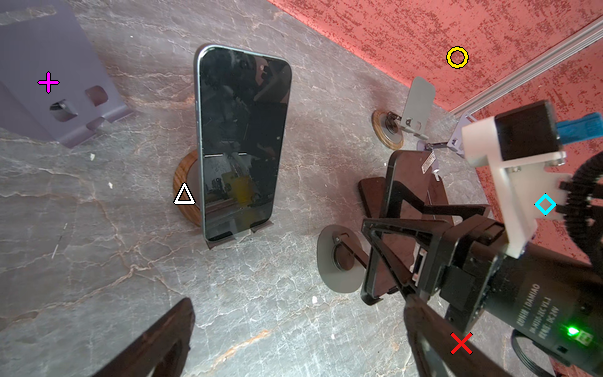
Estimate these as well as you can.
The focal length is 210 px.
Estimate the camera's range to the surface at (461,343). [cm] about 6.7 cm
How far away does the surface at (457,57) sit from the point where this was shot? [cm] about 58.4 cm
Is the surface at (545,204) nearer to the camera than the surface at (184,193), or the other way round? the surface at (545,204)
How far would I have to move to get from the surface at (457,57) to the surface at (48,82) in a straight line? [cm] about 79.7 cm
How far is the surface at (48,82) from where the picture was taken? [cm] about 15.5 cm
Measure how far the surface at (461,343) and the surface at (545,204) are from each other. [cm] about 13.7 cm
